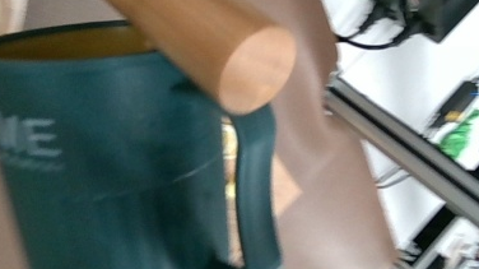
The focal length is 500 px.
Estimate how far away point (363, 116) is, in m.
0.694
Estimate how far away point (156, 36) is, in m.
0.127
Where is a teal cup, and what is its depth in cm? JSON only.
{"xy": [107, 138], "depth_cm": 14.2}
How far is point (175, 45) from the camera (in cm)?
12.2
